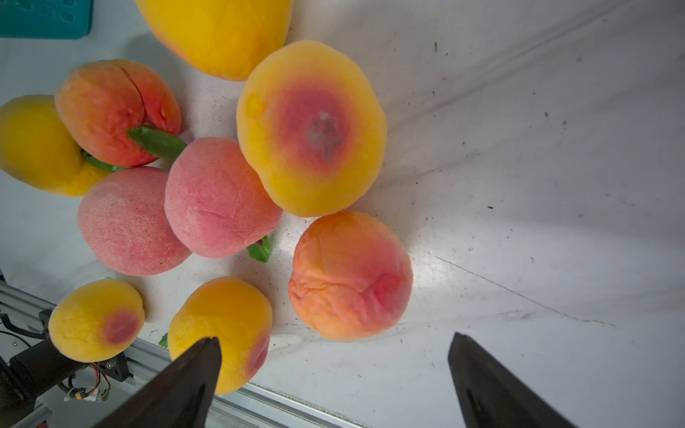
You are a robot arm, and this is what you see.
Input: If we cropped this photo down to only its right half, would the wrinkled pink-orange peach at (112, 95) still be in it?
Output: no
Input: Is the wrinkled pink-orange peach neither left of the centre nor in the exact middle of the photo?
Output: no
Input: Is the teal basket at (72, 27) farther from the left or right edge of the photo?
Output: right
